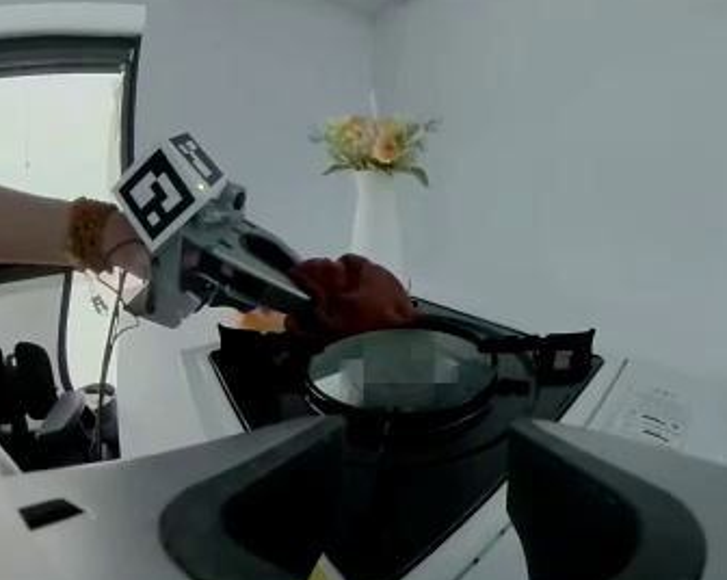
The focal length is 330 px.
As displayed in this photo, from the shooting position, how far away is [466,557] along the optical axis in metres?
0.10

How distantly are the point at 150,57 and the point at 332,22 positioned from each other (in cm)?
82.5

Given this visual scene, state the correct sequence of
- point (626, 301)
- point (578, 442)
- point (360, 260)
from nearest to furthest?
point (578, 442) < point (360, 260) < point (626, 301)

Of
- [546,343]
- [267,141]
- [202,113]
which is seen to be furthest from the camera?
[267,141]

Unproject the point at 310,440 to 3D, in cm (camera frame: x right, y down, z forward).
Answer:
(-1.7, 4.5, 9.6)

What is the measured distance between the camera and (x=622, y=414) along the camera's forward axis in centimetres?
14.4

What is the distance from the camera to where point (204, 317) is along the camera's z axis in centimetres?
55.9

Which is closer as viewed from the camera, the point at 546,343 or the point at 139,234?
the point at 546,343

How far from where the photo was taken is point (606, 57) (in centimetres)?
61.5

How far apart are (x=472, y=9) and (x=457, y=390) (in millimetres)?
1381

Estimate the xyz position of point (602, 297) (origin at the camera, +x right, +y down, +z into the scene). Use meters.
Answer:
(0.693, 0.035, 0.795)

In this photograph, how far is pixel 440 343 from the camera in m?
0.24

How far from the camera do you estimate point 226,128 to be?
46.84 inches

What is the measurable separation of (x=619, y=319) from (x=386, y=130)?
2.745 ft

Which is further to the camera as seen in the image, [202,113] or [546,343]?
[202,113]

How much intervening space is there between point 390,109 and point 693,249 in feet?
4.39

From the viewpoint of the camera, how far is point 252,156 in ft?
4.19

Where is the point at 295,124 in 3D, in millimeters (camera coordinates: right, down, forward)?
(-318, -716, 1333)

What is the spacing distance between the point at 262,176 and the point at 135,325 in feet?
3.16

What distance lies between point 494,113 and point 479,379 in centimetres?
109.5

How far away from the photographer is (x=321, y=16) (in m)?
1.23

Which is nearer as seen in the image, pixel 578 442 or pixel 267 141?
pixel 578 442

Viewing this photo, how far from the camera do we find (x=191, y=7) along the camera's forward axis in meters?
0.96
